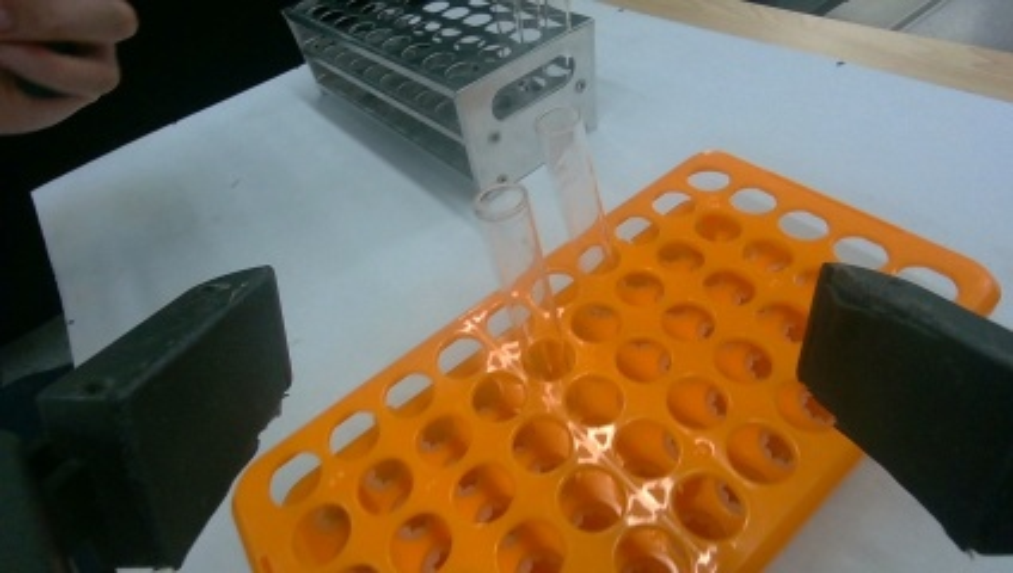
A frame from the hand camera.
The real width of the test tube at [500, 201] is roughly 1.3 centimetres.
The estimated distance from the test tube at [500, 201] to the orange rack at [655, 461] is 9.0 centimetres.
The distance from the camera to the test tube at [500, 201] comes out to 13.5 centimetres.
